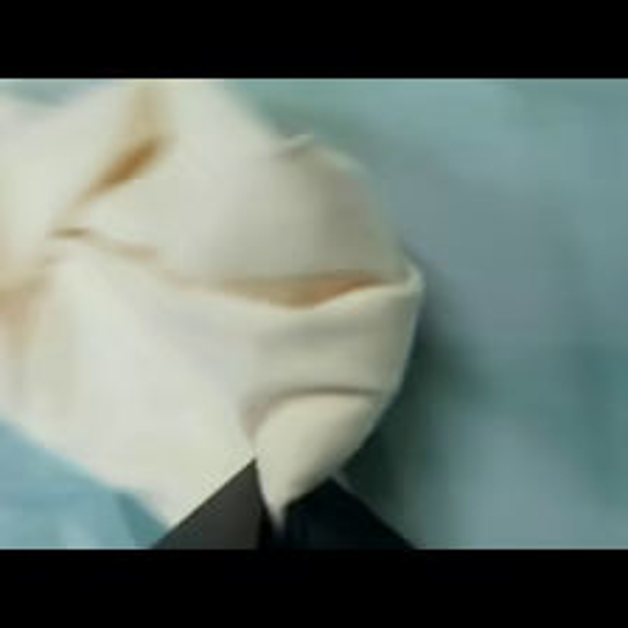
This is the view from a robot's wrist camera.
Q: Is the gap between the camera and point (494, 433) smaller than 10 centimeters?
[1] No
[2] Yes
A: [1]
Q: Which object, point (500, 421) or point (573, 231), has more distance to the camera?
[1] point (500, 421)
[2] point (573, 231)
A: [1]
Q: Give me the range from the camera to point (461, 332).
[1] 26.6 centimeters
[2] 45.6 centimeters
[3] 15.5 centimeters
[4] 9.0 centimeters
A: [3]
